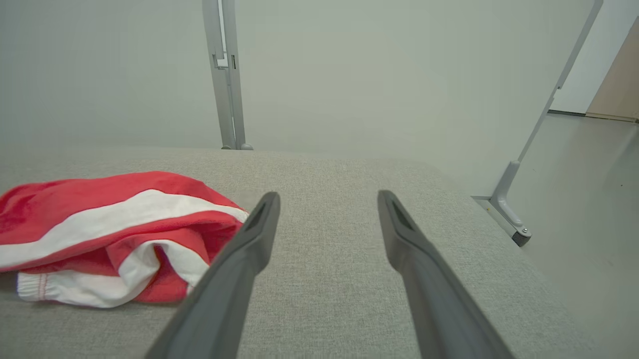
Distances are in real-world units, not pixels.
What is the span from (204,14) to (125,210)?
0.569 metres

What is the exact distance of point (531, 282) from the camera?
0.865 ft

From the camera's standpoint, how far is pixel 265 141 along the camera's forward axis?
2.490ft

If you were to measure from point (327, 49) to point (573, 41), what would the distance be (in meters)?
0.698

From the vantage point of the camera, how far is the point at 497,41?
0.645 m

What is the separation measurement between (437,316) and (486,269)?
0.274 m

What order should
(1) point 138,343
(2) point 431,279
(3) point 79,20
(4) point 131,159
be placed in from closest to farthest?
(2) point 431,279 < (1) point 138,343 < (4) point 131,159 < (3) point 79,20

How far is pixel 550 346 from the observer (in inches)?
8.07

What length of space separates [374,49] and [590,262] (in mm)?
1355

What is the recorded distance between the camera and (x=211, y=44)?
1.992 feet

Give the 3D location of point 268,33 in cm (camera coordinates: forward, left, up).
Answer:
(61.1, 12.7, 36.3)

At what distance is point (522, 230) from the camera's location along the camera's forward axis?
85.1cm

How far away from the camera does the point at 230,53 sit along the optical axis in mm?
625

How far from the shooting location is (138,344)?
6.93 inches

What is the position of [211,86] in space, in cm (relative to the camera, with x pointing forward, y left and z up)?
(65.8, 29.0, 24.8)

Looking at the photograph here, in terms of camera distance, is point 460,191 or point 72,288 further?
point 460,191

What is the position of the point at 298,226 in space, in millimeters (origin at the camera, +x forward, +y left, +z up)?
(293, 24, -58)

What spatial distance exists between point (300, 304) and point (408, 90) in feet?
2.202

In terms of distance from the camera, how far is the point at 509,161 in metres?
0.861

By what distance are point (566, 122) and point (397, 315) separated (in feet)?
12.880

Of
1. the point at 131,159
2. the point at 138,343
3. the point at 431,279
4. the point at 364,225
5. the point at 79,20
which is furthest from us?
the point at 79,20

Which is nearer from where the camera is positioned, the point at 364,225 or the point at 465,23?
the point at 364,225
